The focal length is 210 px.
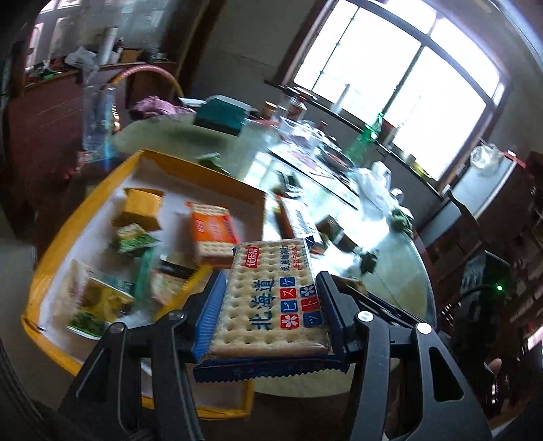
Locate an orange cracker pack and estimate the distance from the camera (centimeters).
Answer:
[212, 231], 24.2 centimeters

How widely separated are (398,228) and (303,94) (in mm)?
1309

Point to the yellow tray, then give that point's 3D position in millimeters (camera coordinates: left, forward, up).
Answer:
(107, 189), at (215, 213, 46)

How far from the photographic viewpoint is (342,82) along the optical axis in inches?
53.39

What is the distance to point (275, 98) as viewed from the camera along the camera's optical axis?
4.902 feet

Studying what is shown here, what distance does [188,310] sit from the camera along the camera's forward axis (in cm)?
8.0

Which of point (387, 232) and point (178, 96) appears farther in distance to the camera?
point (178, 96)

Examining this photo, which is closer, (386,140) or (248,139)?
(248,139)

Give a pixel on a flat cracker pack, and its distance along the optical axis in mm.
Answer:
(272, 292), 111 mm

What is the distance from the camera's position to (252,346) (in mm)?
79

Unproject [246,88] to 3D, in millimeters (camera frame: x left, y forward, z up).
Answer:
(188, 1486, 1144)

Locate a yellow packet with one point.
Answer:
[141,209]

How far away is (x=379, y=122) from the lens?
0.797 meters

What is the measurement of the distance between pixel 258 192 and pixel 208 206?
8.6 centimetres

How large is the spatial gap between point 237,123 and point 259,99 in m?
1.269

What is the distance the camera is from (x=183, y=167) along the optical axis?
0.303 metres

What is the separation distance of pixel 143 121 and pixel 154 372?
0.569 m

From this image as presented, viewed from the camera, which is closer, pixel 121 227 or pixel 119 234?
pixel 119 234

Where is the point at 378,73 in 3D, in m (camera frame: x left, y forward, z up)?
(-0.883, 1.189, 1.222)

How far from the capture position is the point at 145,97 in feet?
3.513

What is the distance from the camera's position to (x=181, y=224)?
26.4 cm
